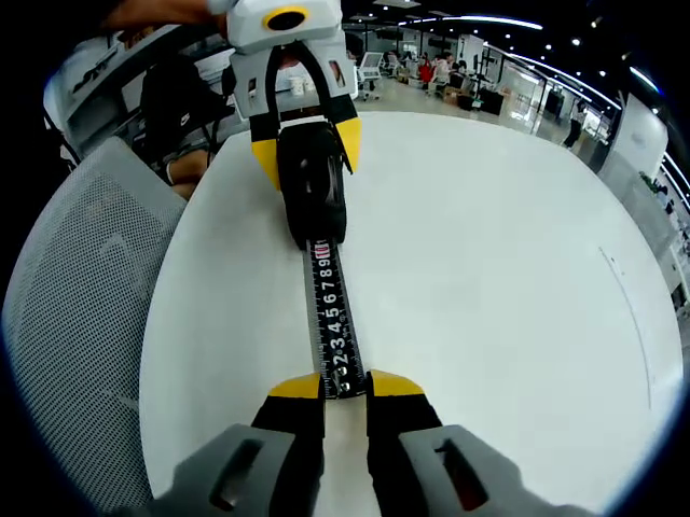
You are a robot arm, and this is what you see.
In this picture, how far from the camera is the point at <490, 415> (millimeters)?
In this image, the depth of the point at <490, 415> is roughly 103 millimeters.
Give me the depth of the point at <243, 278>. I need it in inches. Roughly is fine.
The range from the camera to the point at <243, 278> is 7 inches.
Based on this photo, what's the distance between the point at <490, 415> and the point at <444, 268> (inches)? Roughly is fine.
The point at <490, 415> and the point at <444, 268> sit about 5 inches from each other.
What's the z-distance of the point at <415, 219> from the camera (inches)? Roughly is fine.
The camera is separated from the point at <415, 219> by 8 inches.
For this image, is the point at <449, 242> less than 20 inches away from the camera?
yes
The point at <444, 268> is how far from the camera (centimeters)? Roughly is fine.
The range from the camera to the point at <444, 268> is 17 centimeters.
